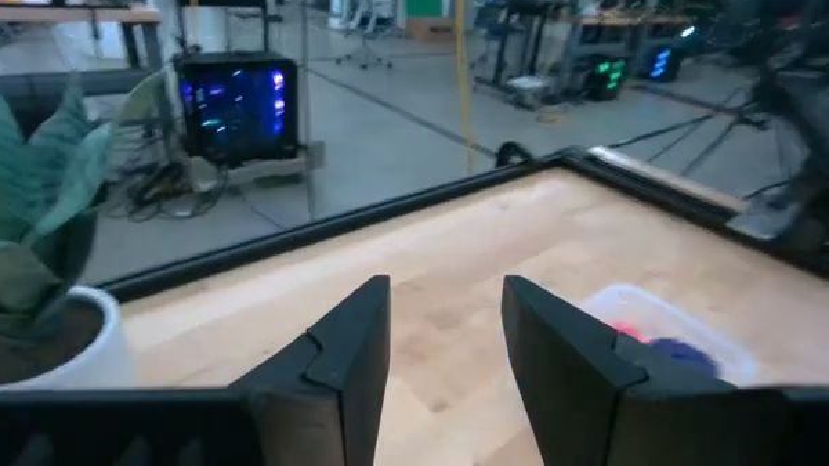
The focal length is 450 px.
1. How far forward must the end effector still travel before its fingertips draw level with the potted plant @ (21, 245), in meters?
0.096 meters
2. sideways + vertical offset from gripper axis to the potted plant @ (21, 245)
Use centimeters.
left by 19.5 centimeters and down by 2.7 centimeters
